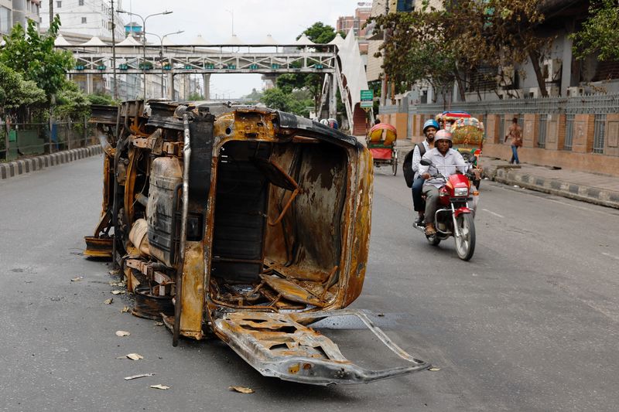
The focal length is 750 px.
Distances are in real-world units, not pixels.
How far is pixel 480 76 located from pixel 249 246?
3540 centimetres

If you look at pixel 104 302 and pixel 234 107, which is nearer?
pixel 234 107

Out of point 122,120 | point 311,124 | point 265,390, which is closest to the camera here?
point 265,390

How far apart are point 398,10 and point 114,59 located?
20.6 m

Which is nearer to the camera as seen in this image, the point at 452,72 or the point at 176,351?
the point at 176,351

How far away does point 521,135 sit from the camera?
2648 cm

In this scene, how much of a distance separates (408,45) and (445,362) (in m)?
27.4

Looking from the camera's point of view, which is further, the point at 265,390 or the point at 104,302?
the point at 104,302

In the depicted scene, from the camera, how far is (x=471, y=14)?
28609 millimetres

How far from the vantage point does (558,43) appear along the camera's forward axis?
102 ft

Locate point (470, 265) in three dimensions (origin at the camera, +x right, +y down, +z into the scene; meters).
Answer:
(1.93, 0.71, 9.00)

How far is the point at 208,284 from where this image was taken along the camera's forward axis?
5289 mm

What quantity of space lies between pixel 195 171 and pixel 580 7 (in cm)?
2552

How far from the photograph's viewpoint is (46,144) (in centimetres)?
2592

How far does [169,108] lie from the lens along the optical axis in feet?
21.4

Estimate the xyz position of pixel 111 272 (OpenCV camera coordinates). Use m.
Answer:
(-2.07, 0.70, 7.89)

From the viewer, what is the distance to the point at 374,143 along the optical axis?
77.3ft

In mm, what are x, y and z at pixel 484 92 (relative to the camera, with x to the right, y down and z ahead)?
(9179, -5958, 39500)

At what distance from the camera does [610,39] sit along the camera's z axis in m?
19.5

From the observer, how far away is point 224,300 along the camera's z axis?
5.97m

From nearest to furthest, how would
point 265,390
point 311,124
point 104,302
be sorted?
point 265,390, point 311,124, point 104,302

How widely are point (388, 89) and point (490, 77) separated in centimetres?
3949

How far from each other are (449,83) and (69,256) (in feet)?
121
